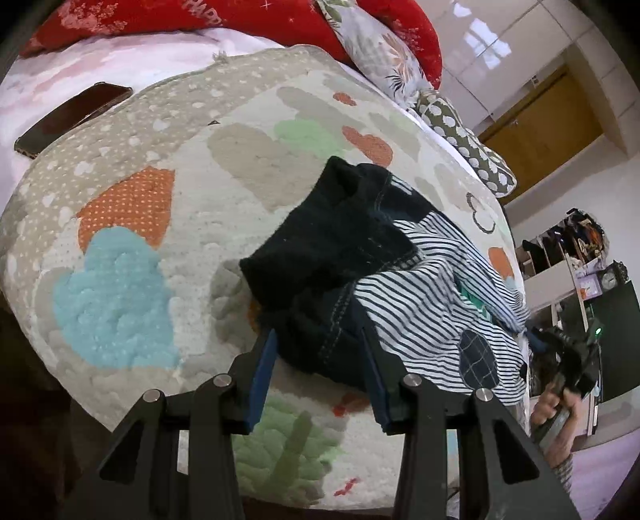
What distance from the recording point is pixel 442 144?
1.851ft

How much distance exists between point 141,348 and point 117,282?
0.138 ft

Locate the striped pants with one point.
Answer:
(432, 304)

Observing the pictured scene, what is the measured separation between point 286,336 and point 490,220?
54.8cm

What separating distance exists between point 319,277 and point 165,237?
107mm

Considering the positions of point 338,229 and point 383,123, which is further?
point 383,123

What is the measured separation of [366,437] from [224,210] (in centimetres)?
20.5

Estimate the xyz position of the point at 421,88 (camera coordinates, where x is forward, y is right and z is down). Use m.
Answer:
(0.626, 0.361, -0.626)

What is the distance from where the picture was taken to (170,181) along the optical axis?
0.160m

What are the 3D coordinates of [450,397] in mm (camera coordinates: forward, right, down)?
(65, 44, 43)

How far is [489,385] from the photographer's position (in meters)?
0.229

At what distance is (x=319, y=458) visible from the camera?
0.133m

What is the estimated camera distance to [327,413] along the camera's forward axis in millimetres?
147

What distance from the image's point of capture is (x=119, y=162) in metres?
0.136

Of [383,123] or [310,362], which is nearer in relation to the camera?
[310,362]

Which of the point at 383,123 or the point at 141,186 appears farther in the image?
the point at 383,123

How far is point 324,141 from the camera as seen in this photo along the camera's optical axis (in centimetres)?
27.7

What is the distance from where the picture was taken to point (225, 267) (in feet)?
0.519
